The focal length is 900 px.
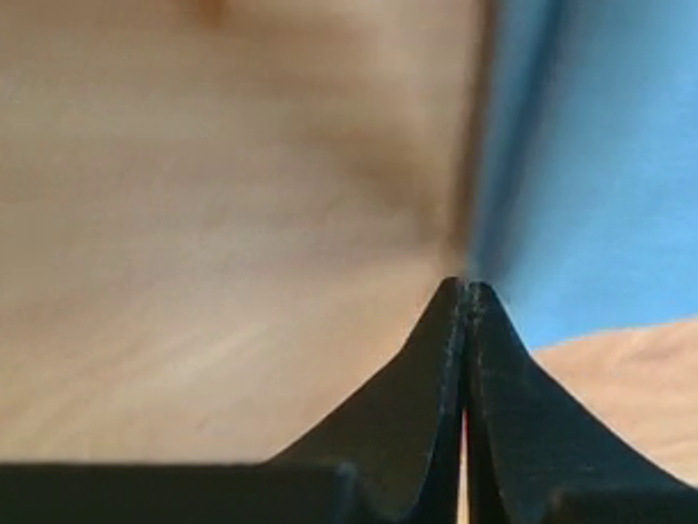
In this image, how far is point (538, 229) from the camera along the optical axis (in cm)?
15.8

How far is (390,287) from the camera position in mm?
162

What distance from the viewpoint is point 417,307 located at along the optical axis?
16.9 centimetres

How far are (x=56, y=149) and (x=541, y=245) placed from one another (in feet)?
0.276

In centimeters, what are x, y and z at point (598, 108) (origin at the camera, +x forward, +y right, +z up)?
(13.7, 4.0, 2.4)

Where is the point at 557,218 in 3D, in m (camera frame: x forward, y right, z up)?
(0.156, 0.037, 0.008)

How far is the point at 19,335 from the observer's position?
0.470 ft

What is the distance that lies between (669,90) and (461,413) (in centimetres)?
7.1

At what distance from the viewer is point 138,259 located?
139 mm

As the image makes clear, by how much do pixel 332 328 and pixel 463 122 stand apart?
0.158ft

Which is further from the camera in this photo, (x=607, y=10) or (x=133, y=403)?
(x=133, y=403)

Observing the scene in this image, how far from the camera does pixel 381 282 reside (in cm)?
15.9

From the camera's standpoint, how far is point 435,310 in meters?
0.127

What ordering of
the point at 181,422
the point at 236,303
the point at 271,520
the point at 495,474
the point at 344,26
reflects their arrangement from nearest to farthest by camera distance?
the point at 271,520, the point at 495,474, the point at 344,26, the point at 236,303, the point at 181,422

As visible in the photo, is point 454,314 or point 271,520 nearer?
point 271,520

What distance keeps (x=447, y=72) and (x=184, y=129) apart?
0.125ft

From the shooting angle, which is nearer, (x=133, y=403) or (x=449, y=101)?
(x=449, y=101)

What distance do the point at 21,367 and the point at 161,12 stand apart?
0.067 metres

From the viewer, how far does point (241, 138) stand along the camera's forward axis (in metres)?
0.127

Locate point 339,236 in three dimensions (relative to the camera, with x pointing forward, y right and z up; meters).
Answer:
(0.148, -0.001, 0.004)

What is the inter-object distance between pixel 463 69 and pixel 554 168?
27 mm

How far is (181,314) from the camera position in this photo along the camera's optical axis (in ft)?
0.494

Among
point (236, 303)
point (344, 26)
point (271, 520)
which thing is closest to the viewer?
point (271, 520)
